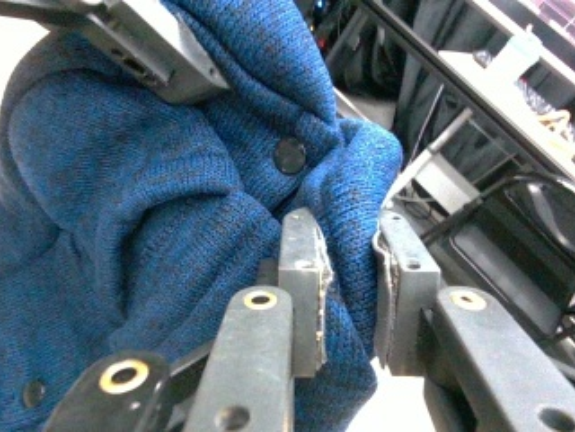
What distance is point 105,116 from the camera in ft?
0.429

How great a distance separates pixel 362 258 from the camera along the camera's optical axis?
85mm

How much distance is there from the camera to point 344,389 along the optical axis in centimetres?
8.5

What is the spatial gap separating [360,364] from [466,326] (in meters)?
0.029

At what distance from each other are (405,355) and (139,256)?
0.083 meters

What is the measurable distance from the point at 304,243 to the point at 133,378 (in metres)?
0.039

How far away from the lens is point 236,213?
0.107 metres

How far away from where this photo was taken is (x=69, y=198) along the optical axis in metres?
0.141

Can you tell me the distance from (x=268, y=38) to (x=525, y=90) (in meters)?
1.381

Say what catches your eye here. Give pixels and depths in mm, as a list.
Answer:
- dark round button (288, 155): 135 mm

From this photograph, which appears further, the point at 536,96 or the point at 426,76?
the point at 426,76

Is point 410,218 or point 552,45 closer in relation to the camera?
point 552,45

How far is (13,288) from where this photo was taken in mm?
189

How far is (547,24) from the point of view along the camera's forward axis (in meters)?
1.230

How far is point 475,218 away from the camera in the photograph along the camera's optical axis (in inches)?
46.07

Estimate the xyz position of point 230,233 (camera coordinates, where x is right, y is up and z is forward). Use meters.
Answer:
(-0.015, -0.005, 0.104)

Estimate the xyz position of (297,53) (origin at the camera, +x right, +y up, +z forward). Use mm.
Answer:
(3, 51, 122)
